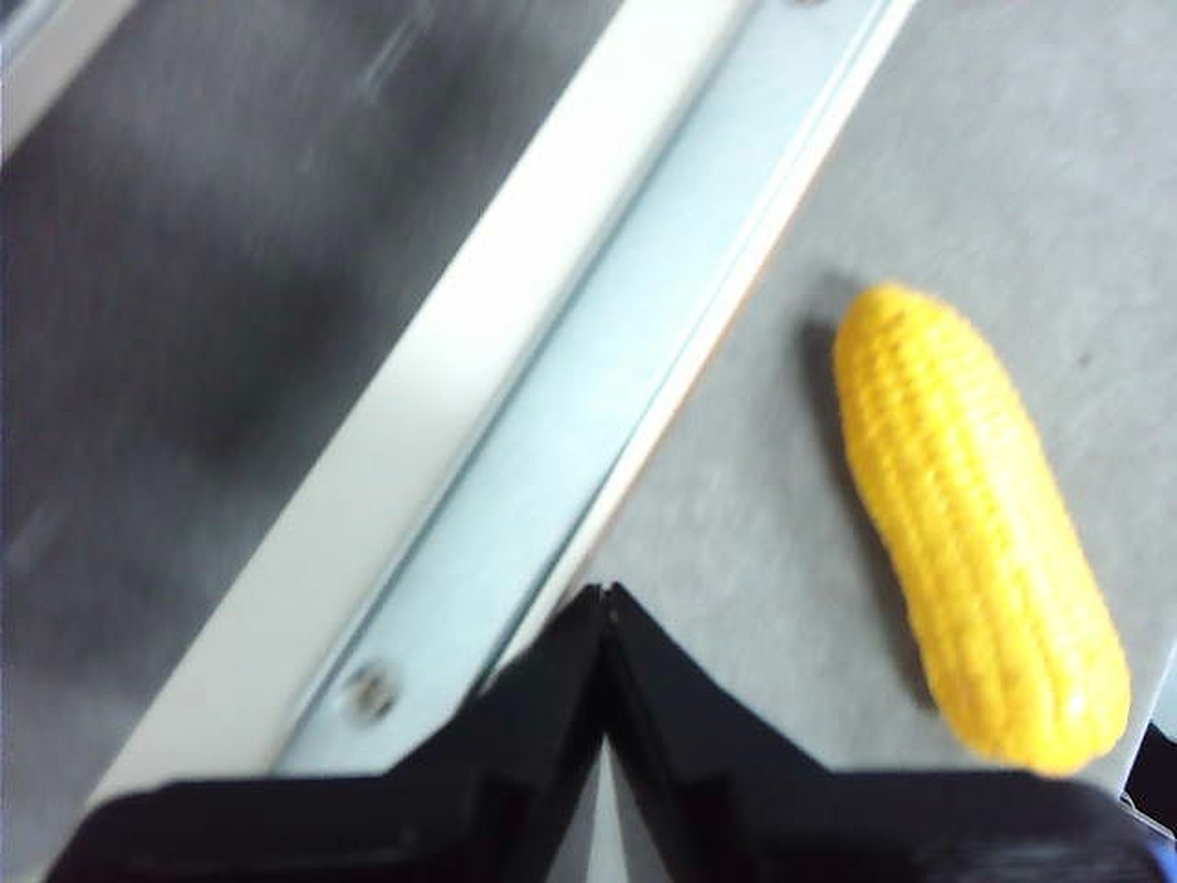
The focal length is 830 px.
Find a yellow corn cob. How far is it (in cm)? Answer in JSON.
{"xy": [975, 554], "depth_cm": 21.1}
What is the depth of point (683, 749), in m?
0.082
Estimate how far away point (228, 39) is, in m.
0.208
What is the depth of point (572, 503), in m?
0.113
